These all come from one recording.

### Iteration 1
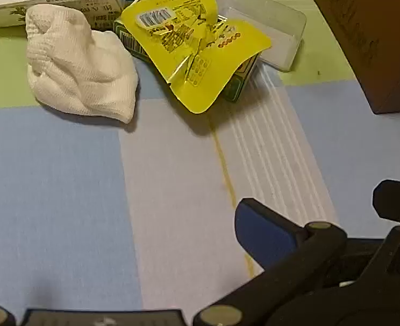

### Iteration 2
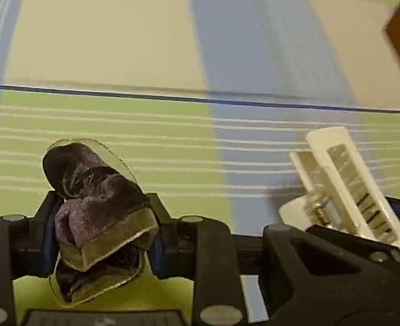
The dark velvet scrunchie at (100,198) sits 4.9 in from the camera.
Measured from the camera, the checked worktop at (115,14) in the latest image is 12.1 in away.
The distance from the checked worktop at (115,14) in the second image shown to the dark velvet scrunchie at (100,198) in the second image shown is 9.0 in.
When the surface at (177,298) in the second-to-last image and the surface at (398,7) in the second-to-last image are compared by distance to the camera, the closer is the surface at (177,298) in the second-to-last image.
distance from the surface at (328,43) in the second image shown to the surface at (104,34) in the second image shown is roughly 8.8 in
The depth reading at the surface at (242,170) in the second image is 10.7 in.
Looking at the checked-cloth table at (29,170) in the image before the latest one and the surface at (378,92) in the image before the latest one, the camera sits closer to the checked-cloth table at (29,170) in the image before the latest one.
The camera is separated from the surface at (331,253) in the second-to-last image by 3.6 in.
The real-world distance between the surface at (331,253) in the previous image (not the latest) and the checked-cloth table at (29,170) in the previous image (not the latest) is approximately 8.7 in.
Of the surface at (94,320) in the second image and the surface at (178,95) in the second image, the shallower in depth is the surface at (94,320) in the second image.
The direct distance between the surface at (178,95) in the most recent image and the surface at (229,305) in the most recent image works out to 9.0 in.
